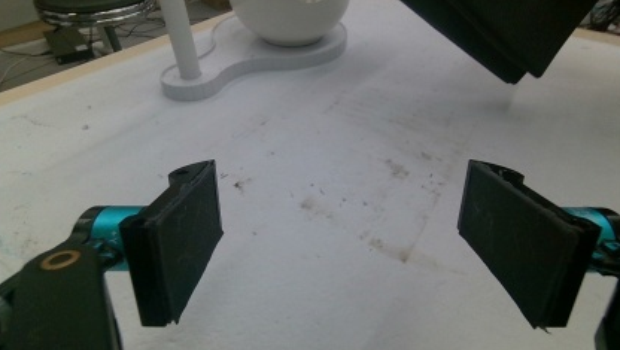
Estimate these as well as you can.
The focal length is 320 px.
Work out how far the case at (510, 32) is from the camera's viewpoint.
Depth: 9.7 in.
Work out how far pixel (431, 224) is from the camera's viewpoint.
Depth: 8.0 in.
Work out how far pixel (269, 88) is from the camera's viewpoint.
Depth: 13.1 in.
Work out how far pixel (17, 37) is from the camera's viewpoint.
Depth: 71.5 in.
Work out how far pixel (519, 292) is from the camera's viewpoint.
Depth: 3.2 in.
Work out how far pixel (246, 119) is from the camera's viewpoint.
Depth: 11.4 in.
